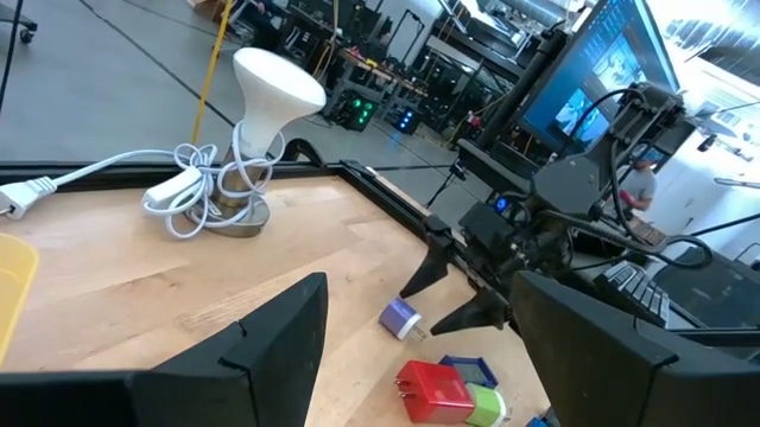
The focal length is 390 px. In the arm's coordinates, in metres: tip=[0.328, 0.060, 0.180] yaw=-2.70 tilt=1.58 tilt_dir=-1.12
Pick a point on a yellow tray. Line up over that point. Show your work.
Yellow tray: pixel (19, 272)
Where the gripper would land: below the picture
Offset right in the picture ≈ -0.140 m
Offset up in the picture ≈ 0.066 m
Picture right, in the arm's axes = (cos(yaw), sin(yaw)) = (cos(-2.70), sin(-2.70)) = (-0.904, -0.427)
Picture up, in the arm's axes = (-sin(yaw), cos(yaw)) = (0.427, -0.904)
Move = offset right · picture right + offset up · picture up = -0.140 · (-0.904, -0.427) + 0.066 · (0.427, -0.904) = (0.155, 0.000) m
Target = tip + move = (0.328, 0.060) + (0.155, 0.000) = (0.483, 0.060) m
Length of the move = √(0.155² + 0.000²) = 0.155 m
Lined up to begin with (within 0.02 m)? 0.155 ≥ 0.02, so no
